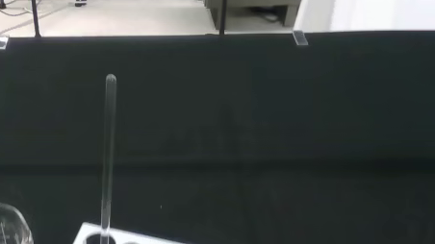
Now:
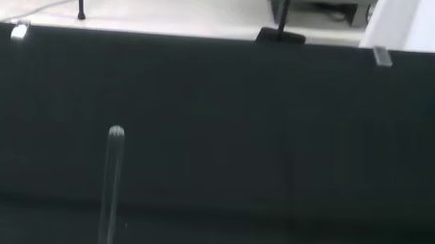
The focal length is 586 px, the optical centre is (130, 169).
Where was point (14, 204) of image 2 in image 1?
[22, 174]
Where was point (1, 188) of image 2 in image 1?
[9, 164]
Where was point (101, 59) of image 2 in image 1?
[74, 60]
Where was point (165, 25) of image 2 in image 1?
hidden
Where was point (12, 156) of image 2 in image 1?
[14, 139]
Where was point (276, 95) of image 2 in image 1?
[219, 76]
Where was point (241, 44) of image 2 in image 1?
[186, 39]
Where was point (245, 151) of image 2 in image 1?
[199, 119]
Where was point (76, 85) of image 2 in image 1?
[56, 82]
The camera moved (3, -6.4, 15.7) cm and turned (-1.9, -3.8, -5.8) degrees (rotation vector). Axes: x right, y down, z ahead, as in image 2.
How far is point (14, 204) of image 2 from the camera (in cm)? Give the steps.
In image 1: (22, 174)
Lens distortion: small
With the camera's turn undone = (22, 174) rotated by (1.9, 3.8, 5.8) degrees = (63, 146)
Parallax in y = 146 − 204 = -58 px
Pixels from centre = 146 − 169 = -23 px
Depth = (focal length × move down − pixels from centre × move ahead) ÷ parallax = (586 × (-6.4) − (-23) × 15.7) ÷ (-58) = (-3750.4 − (-361.1)) ÷ (-58) = -3389.3 ÷ (-58) = 58.4 cm
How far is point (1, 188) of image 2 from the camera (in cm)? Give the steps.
In image 1: (9, 164)
Lens distortion: small
With the camera's turn undone = (9, 164) rotated by (1.9, 3.8, 5.8) degrees = (51, 135)
Parallax in y = 135 − 188 = -53 px
Pixels from centre = 135 − 169 = -34 px
Depth = (focal length × move down − pixels from centre × move ahead) ÷ parallax = (586 × (-6.4) − (-34) × 15.7) ÷ (-53) = (-3750.4 − (-533.8)) ÷ (-53) = -3216.6 ÷ (-53) = 60.7 cm
